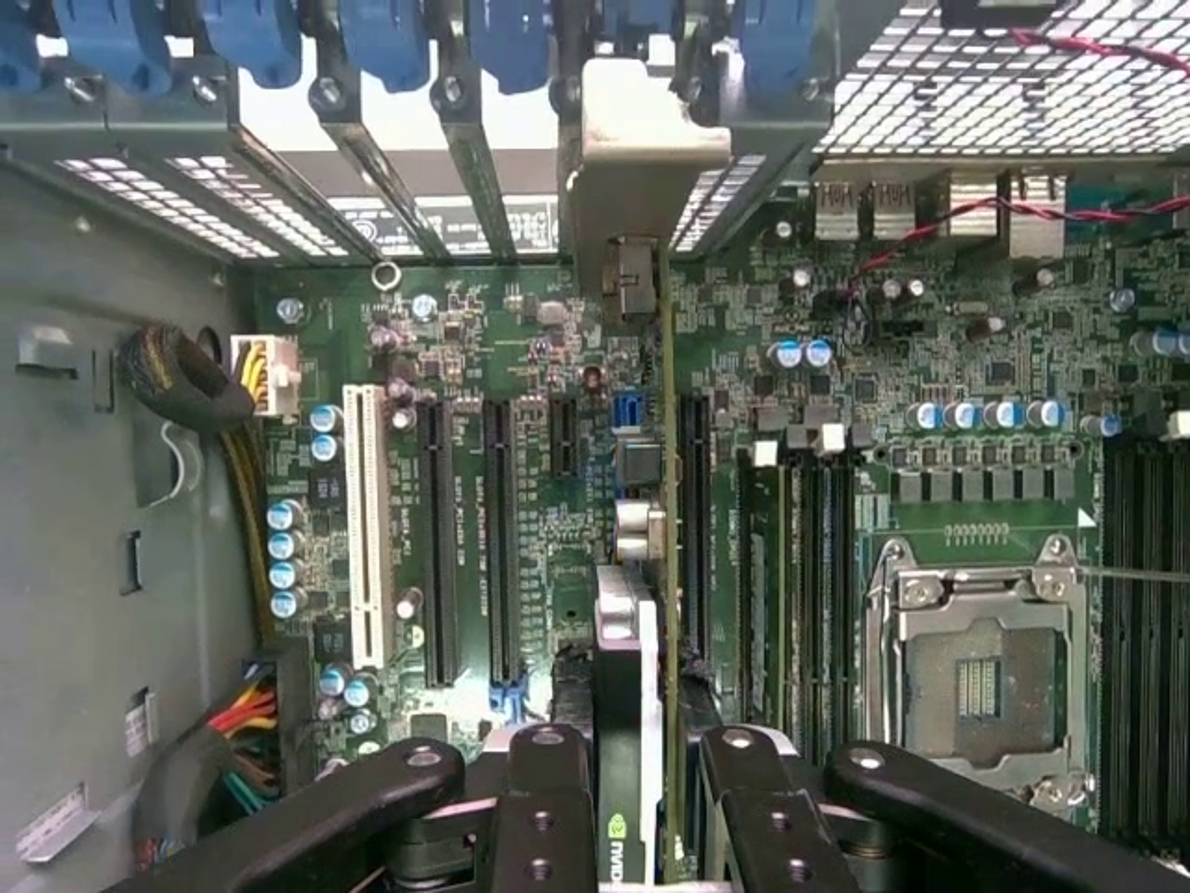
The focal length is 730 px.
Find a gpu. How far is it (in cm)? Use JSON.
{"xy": [631, 642], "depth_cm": 13.2}
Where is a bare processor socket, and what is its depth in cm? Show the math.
Location: (986, 670)
Edges: (865, 674), (1086, 674)
Apparent span = 1086 − 865 = 221 px
Real span ≈ 7.7 cm
Depth = focal length × real span / apparent span = 730 × 7.7 / 221 = 25.4 cm
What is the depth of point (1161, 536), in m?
0.243
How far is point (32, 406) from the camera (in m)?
0.142
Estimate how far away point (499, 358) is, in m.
0.233
